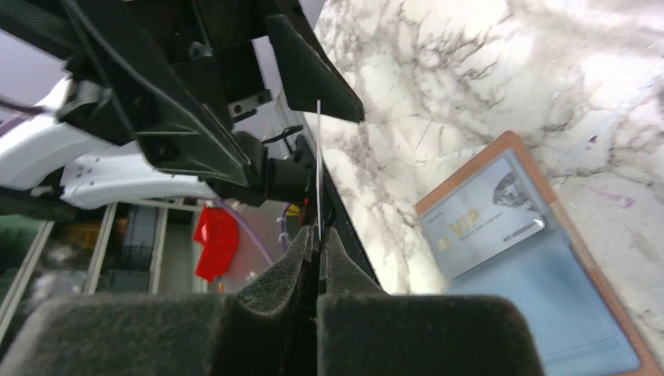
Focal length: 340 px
What distance is the point at x=17, y=175 from the camera at? [inches] Digits only. Answer: 14.8
What distance is the point at x=185, y=228 from the camera at? [inches] Digits only. Answer: 98.0
What distance is the point at x=142, y=141 from the camera at? [inches] Digits only. Answer: 7.3
What distance is the point at x=176, y=150 from the camera at? [inches] Digits only. Answer: 7.6
What distance is the point at x=441, y=77 from the camera at? [inches] Digits only. Answer: 12.0
What distance is the point at x=44, y=262 from the camera at? [inches] Digits only. Answer: 76.1
If I'm looking through this camera, how far away is the point at x=587, y=34? [inches] Digits only. Answer: 7.9
